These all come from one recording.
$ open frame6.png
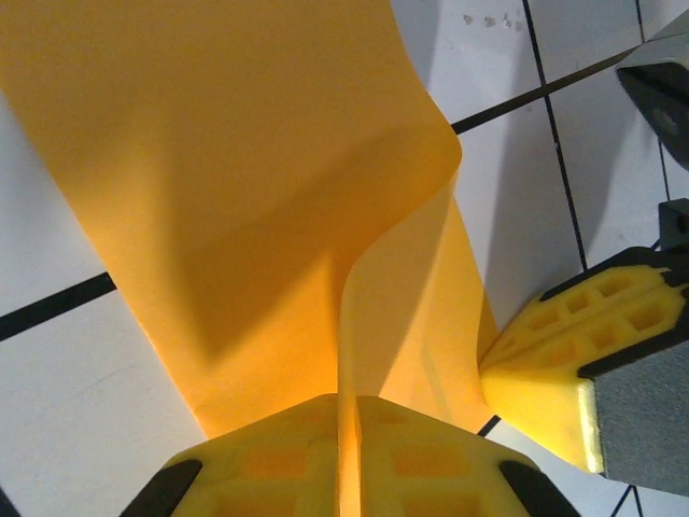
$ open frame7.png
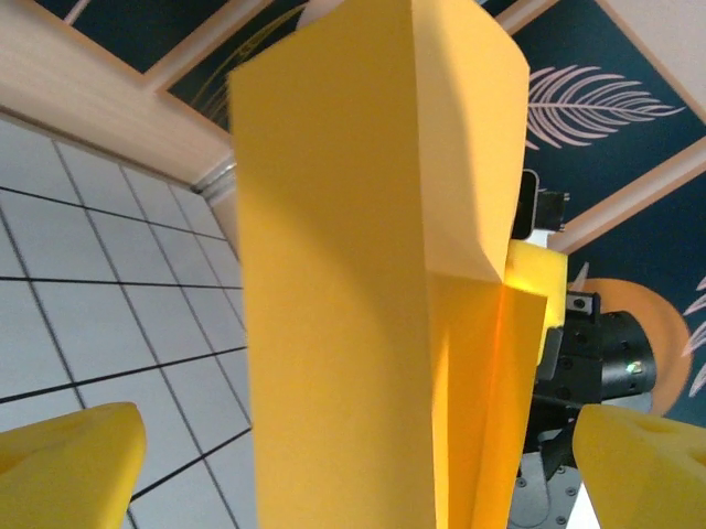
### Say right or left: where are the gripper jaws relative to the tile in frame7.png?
right

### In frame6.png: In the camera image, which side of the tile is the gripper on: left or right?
right

